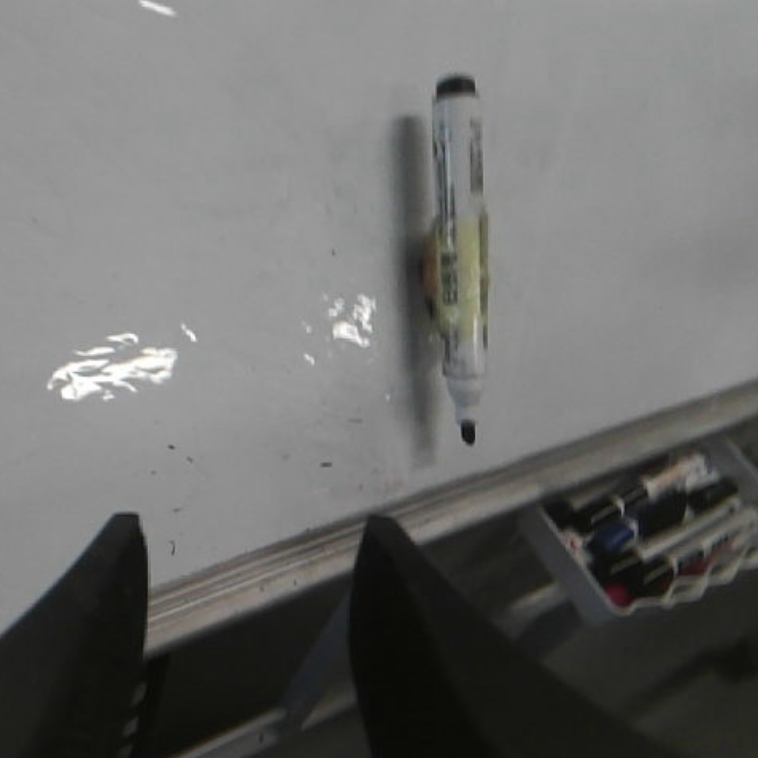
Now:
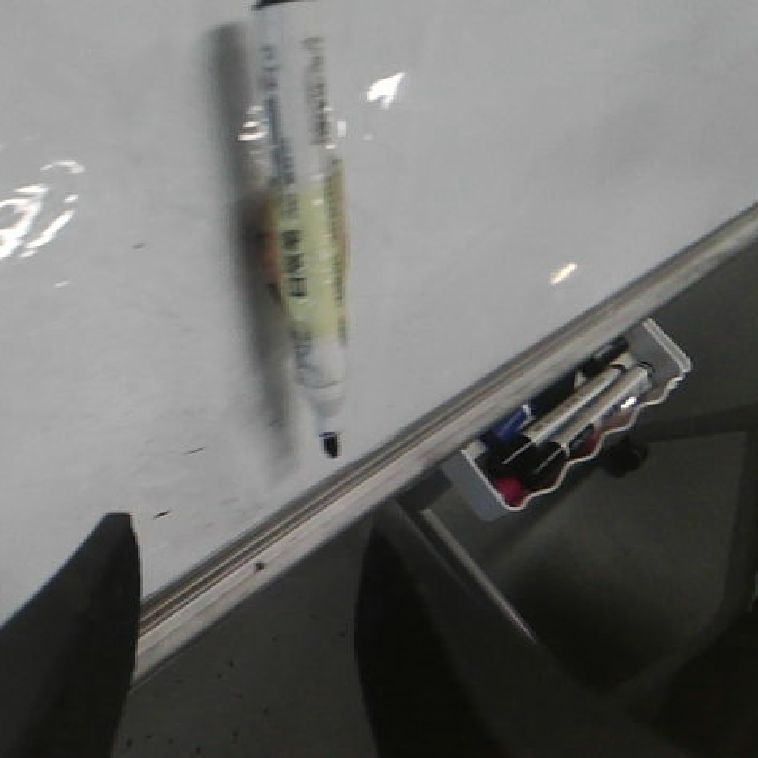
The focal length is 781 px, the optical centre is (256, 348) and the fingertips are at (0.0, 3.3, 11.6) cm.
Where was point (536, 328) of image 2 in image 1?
[647, 399]
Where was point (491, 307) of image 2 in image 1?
[608, 369]
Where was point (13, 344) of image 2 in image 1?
[241, 298]
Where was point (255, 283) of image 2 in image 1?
[412, 303]
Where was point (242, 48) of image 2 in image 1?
[419, 134]
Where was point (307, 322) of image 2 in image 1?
[455, 323]
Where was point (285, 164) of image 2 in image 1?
[449, 204]
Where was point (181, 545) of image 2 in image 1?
[337, 496]
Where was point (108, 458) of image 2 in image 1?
[294, 405]
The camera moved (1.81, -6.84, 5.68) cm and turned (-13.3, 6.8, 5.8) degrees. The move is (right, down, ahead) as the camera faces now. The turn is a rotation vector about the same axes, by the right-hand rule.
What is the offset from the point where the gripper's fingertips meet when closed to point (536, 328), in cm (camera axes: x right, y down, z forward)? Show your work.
Same point in image 1: (647, 399)
Lens distortion: small
With the camera's turn undone = (647, 399) rotated by (13.3, -6.8, -5.8) degrees = (536, 184)
Shift in y = 184 − 328 = -144 px
Pixels from centre = 184 − 348 = -164 px
Depth = (focal length × move down − pixels from centre × move ahead) ÷ shift = (781 × (-6.84) − (-164) × 5.68) ÷ (-144) = (-5342.04 − (-931.52)) ÷ (-144) = -4410.52 ÷ (-144) = 30.6 cm
Right of the camera = (x − centre x) × depth ÷ focal length = (536 − 256) × 30.6 ÷ 781 = 11.0 cm
Down from the camera = (y − centre y) × depth ÷ focal length = (328 − 348) × 30.6 ÷ 781 = -0.8 cm
From the fingertips = (right, down, depth) − fingertips = (11.0, -0.8, 30.6) − (0.0, 3.3, 11.6) = (11.0, -4.1, 19.0) cm
Between the fingers? no
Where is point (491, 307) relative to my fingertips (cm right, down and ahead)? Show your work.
Same point in image 1: (608, 369)
Lens distortion: small
With the camera's turn undone = (608, 369) rotated by (13.3, -6.8, -5.8) degrees = (500, 158)
Shift in y = 158 − 307 = -149 px
Pixels from centre = 158 − 348 = -190 px
Depth = (focal length × move down − pixels from centre × move ahead) ÷ shift = (781 × (-6.84) − (-190) × 5.68) ÷ (-149) = (-5342.04 − (-1079.2)) ÷ (-149) = -4262.84 ÷ (-149) = 28.6 cm
Right of the camera = (x − centre x) × depth ÷ focal length = (491 − 256) × 28.6 ÷ 781 = 8.6 cm
Down from the camera = (y − centre y) × depth ÷ focal length = (307 − 348) × 28.6 ÷ 781 = -1.5 cm
From the fingertips = (right, down, depth) − fingertips = (8.6, -1.5, 28.6) − (0.0, 3.3, 11.6) = (8.6, -4.8, 17.0) cm
Between the fingers? no
